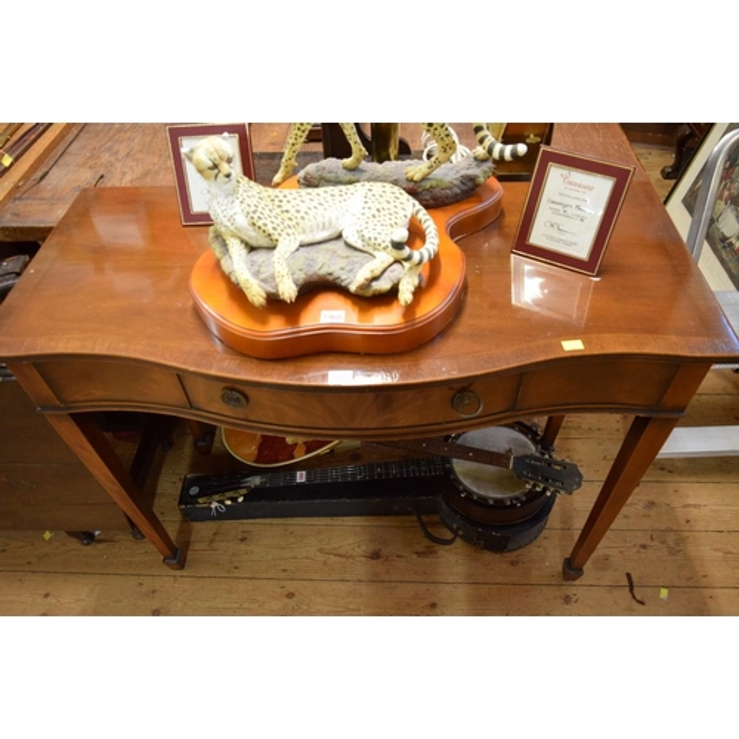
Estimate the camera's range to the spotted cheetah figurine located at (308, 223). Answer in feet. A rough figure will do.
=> 5 ft
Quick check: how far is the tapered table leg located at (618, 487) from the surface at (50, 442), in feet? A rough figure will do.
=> 4 ft
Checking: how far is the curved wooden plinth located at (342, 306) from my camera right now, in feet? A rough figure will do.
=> 4 ft
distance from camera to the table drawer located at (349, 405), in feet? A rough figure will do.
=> 5 ft
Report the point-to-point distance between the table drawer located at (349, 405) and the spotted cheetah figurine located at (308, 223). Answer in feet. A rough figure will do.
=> 1 ft
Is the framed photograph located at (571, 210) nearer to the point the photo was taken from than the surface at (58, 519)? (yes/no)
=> yes
